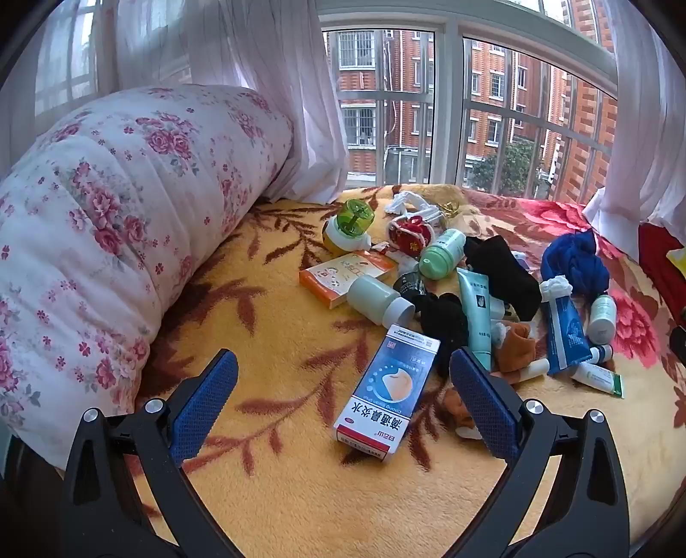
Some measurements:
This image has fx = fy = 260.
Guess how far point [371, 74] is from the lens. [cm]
The depth is 50.6 centimetres.
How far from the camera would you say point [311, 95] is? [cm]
It's roughly 43.5 centimetres from the lens.
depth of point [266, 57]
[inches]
The depth is 14.7 inches.
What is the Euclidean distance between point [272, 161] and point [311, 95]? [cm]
Best guess: 16.2 centimetres.
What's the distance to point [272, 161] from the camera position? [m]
Maybe 0.450 metres.
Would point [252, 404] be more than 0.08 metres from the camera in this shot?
Yes.
